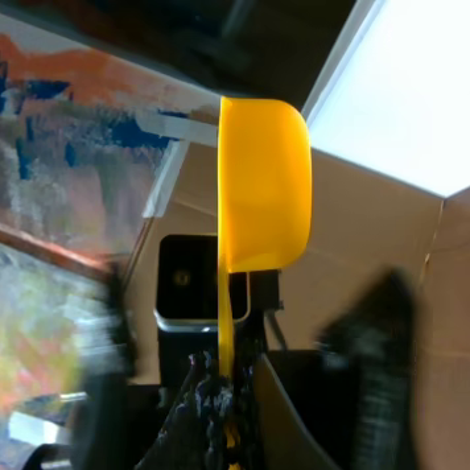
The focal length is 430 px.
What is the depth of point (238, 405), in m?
0.075
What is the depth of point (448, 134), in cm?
73.5
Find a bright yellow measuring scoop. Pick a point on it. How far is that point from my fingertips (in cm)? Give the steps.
Where the fingertips would meet: pixel (216, 392), depth ≈ 9.5 cm
Bright yellow measuring scoop: pixel (264, 140), depth ≈ 10.9 cm
Forward = object depth - fingertip depth = 10.9 - 9.5 = 1.4 cm
Right of the fingertips ≈ 1.2 cm
Down from the fingertips ≈ -5.9 cm
Total distance = √(forward² + right² + down²) = √(1.4² + 1.2² + (-5.9)²) = 6.2 cm
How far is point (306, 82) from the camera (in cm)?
92.2
